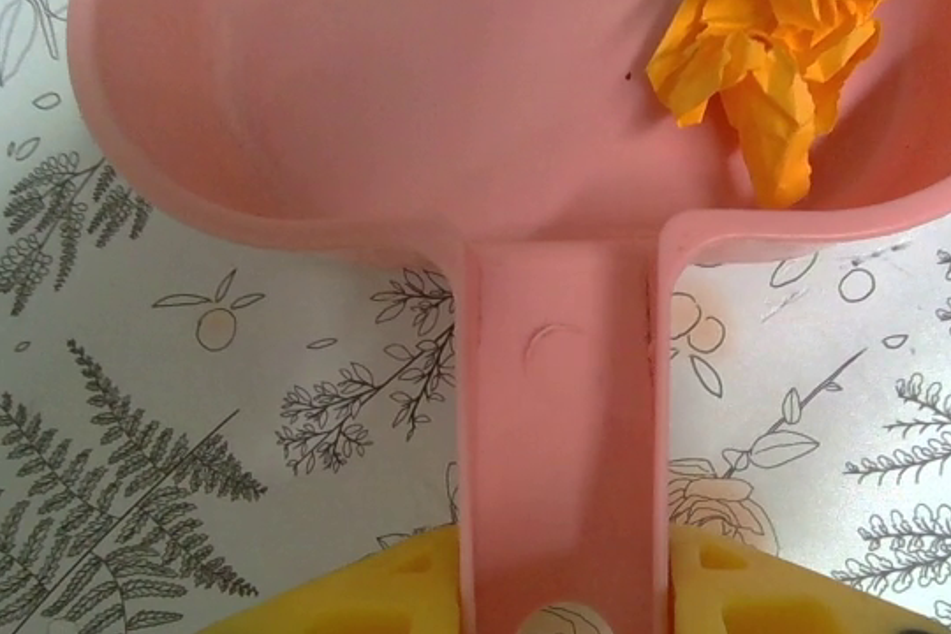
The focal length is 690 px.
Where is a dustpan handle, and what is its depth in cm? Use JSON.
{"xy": [559, 346], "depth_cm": 7.9}
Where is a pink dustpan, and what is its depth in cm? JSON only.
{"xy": [383, 76], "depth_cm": 12.0}
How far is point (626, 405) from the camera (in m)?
0.08
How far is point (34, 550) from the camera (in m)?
0.13
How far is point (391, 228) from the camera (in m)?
0.08
